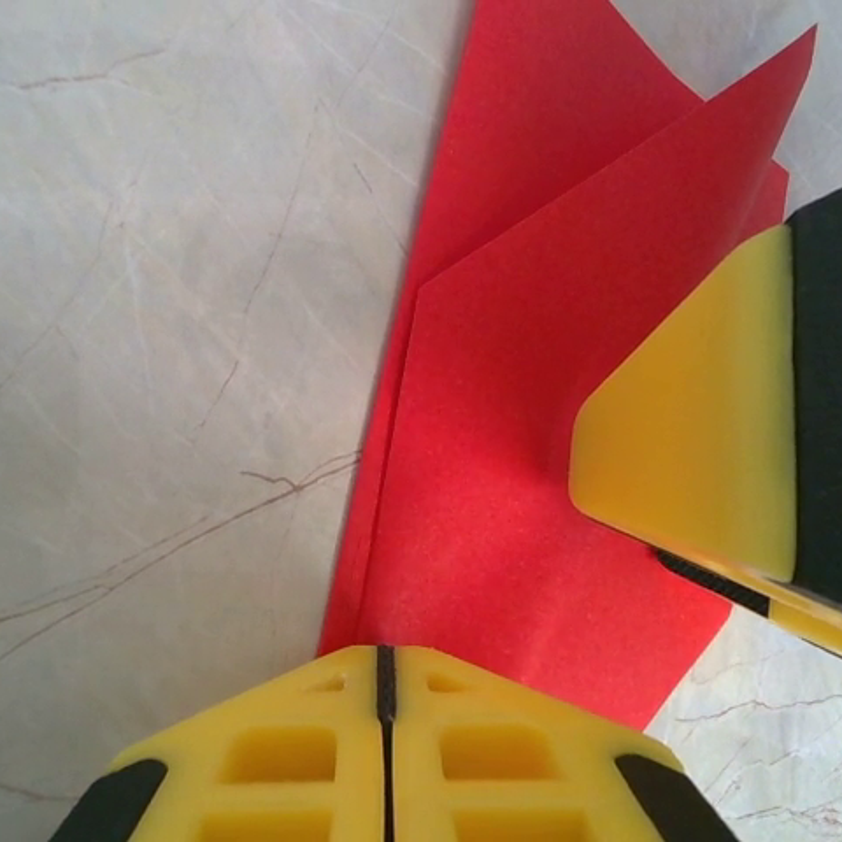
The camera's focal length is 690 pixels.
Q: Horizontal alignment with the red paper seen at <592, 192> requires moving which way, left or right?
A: right
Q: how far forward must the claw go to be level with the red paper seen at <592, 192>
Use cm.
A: 5.3 centimetres
